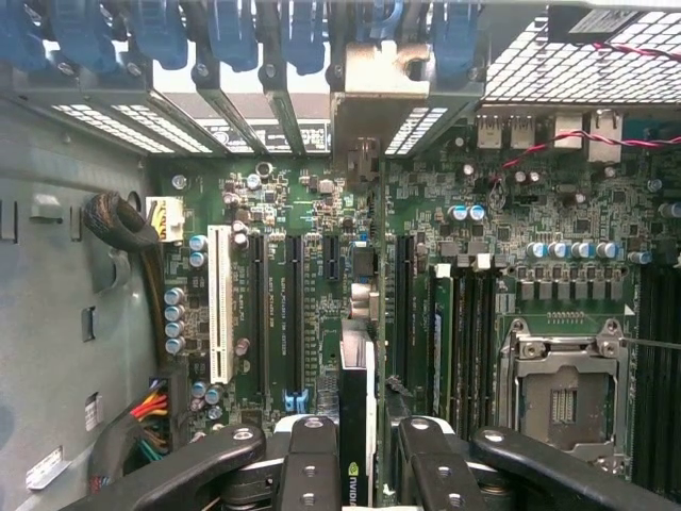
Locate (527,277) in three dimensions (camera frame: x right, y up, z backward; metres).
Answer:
(0.108, -0.010, -0.240)

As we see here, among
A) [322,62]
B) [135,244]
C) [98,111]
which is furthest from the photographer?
[135,244]

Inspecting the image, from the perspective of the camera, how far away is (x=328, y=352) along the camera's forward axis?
24.1cm

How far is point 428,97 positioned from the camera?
0.426 feet

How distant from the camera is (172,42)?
0.11 meters

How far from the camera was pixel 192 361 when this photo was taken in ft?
0.78

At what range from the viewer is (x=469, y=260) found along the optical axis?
0.23 m

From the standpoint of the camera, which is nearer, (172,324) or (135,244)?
(135,244)

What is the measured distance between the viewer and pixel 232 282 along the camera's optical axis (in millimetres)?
237

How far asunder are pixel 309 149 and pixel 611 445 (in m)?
0.24

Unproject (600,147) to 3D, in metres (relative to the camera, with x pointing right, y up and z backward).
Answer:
(0.130, 0.056, -0.207)

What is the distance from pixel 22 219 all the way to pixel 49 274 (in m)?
0.02

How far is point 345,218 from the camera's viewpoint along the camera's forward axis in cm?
23.5

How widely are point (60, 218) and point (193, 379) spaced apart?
11.6 centimetres

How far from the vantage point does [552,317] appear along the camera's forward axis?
0.24 m

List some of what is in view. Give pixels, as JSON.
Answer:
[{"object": "gpu", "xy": [354, 389]}]

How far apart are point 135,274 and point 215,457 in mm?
159

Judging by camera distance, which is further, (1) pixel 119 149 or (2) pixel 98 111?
(1) pixel 119 149
